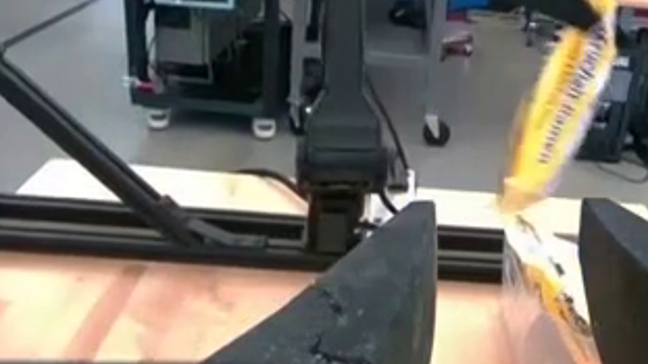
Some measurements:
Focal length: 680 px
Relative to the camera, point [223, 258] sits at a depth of 69 centimetres.
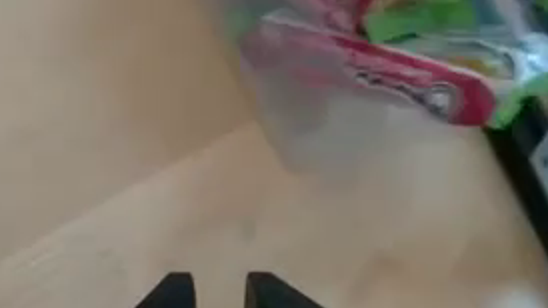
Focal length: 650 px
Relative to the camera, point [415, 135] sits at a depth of 43 centimetres.
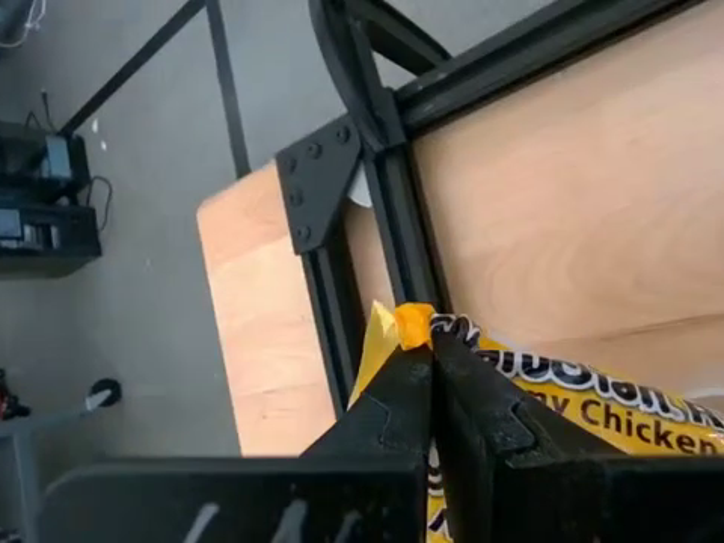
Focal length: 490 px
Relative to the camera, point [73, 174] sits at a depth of 226 centimetres.
